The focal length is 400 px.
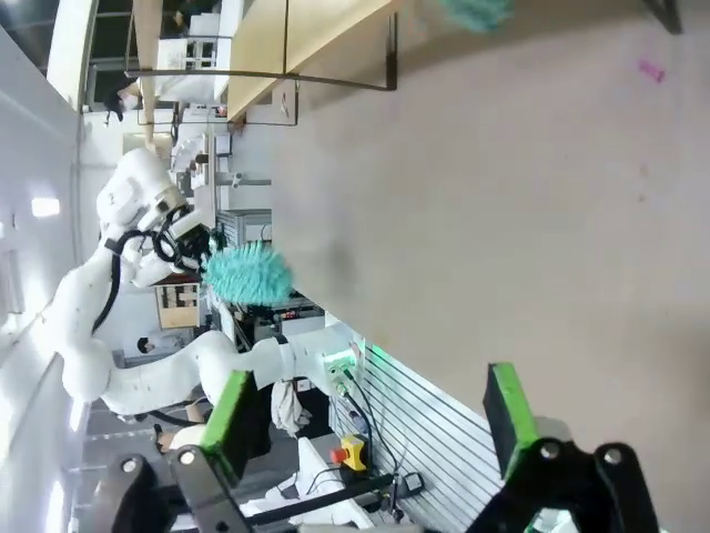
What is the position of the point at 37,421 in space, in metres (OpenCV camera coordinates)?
(-2.769, 1.277, 2.513)

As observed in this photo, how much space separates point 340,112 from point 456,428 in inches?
24.24

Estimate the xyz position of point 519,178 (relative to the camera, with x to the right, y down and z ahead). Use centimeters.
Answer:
(16.1, -9.5, 36.5)

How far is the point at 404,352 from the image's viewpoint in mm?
578

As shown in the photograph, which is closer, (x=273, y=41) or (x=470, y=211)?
(x=470, y=211)

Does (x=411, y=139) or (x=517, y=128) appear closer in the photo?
(x=517, y=128)

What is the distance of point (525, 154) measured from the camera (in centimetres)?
35.3

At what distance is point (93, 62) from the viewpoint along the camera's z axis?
4660mm

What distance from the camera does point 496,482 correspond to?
0.60 m

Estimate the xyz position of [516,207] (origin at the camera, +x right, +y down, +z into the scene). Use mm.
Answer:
(159, -67, 373)

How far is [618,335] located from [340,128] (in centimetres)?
57.0

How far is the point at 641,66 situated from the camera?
226 mm

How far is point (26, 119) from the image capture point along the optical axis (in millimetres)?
2811

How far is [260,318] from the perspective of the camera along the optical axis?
2667 millimetres

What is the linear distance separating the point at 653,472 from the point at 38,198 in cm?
478.6

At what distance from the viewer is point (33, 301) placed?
9.748 feet

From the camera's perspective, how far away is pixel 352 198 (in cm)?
67.6

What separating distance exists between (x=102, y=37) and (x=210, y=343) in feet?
21.23

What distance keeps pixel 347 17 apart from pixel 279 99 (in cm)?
74.2

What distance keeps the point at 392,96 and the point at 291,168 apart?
17.64 inches

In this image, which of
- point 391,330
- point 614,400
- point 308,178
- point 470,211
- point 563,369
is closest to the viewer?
point 614,400

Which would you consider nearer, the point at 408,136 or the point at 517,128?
the point at 517,128

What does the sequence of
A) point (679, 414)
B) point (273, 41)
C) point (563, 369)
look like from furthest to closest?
point (273, 41) → point (563, 369) → point (679, 414)
